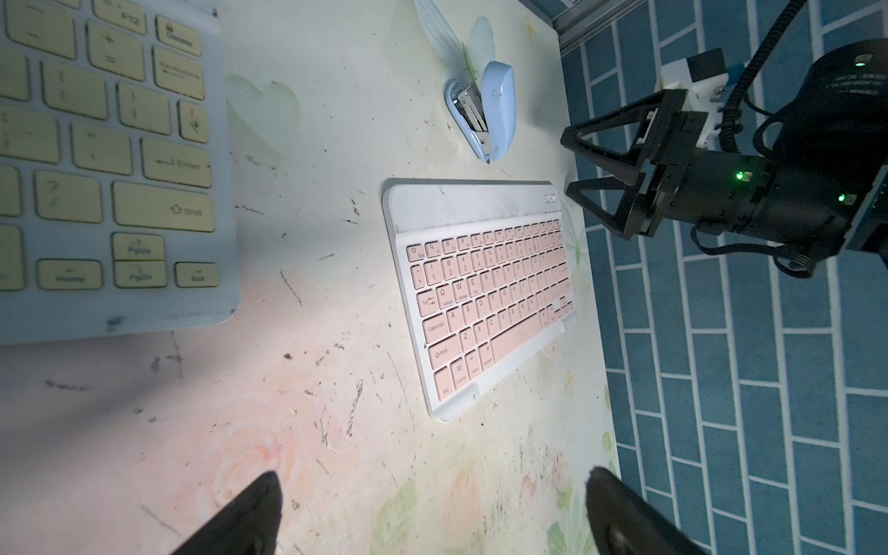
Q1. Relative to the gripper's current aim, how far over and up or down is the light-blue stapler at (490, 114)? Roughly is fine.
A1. 4 centimetres right; 10 centimetres up

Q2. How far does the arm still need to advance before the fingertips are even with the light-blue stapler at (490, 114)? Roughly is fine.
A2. 21 centimetres

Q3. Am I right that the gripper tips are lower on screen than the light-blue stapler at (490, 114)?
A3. yes

